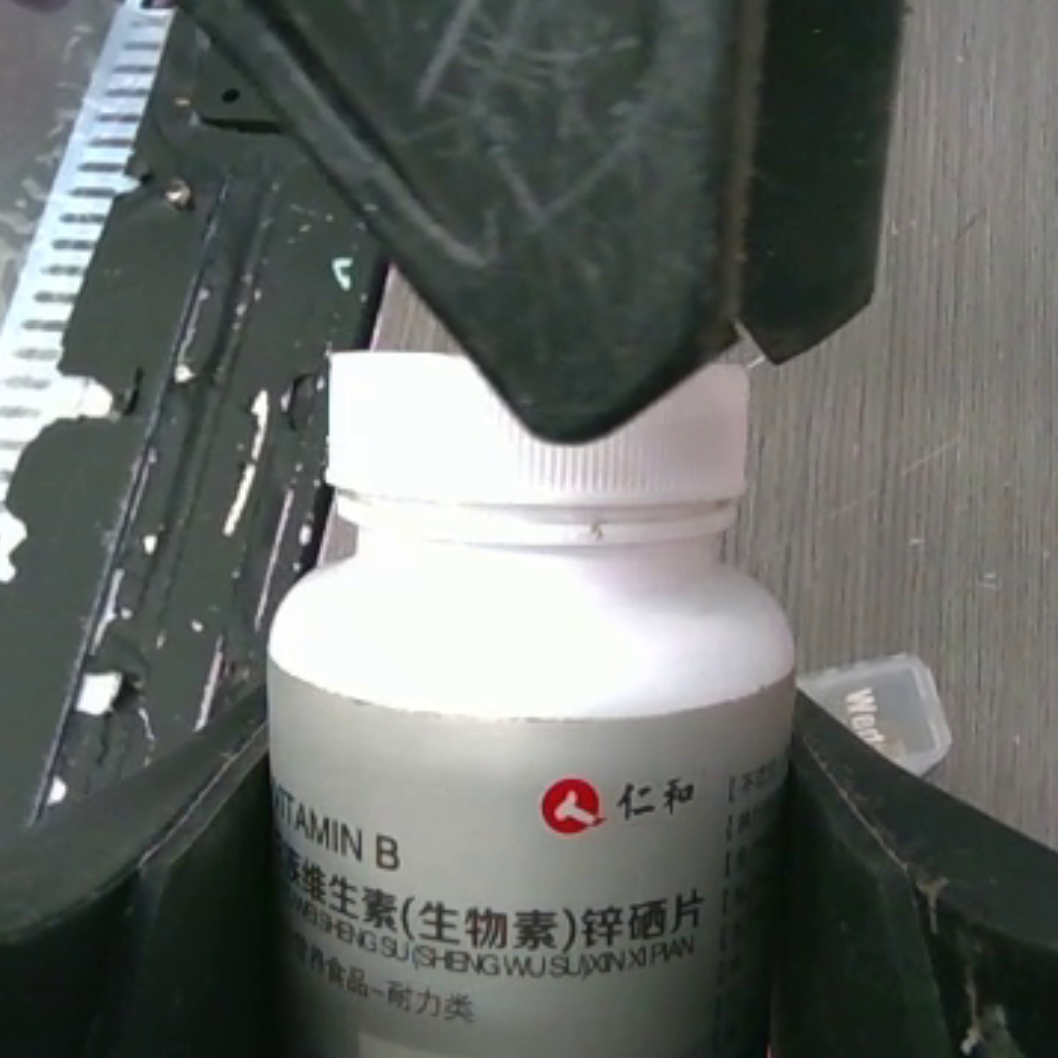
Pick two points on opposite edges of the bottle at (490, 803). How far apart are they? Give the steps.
Actual span ≈ 4.5 cm
Edges: (274, 803), (777, 803)
Span in pixels = 777 − 274 = 503 px
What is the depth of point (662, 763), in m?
0.093
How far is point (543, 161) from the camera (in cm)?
6.4
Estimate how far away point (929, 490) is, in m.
0.335
